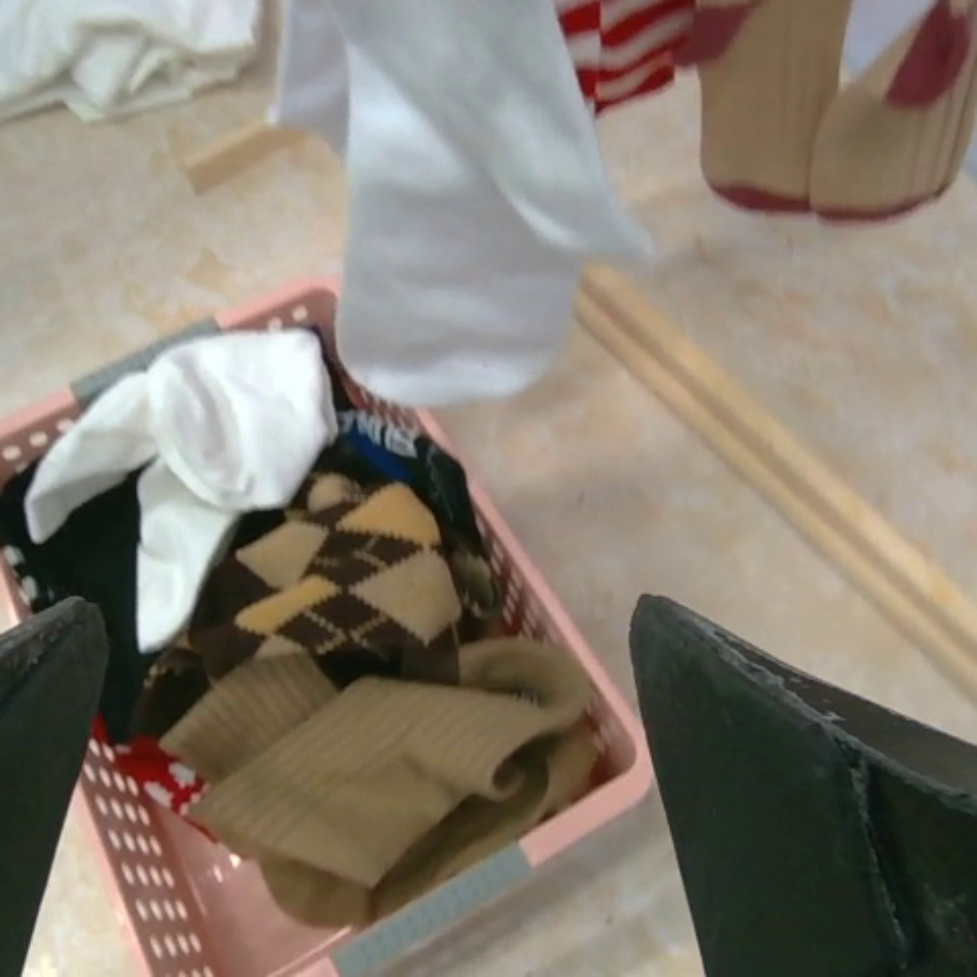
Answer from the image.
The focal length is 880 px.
How far ahead of the fingertips, along the gripper's axis, is the argyle sock near 342,572? Tell me briefly. I'd say 12.6 centimetres.
What direction, left or right, puts the gripper in line with the argyle sock near 342,572? Tell me briefly. It's left for the argyle sock near 342,572.
Tell me how far the end effector's fingertips are from the white sock near 208,436. Tell me briefly. Around 25.6 centimetres, I'd say.
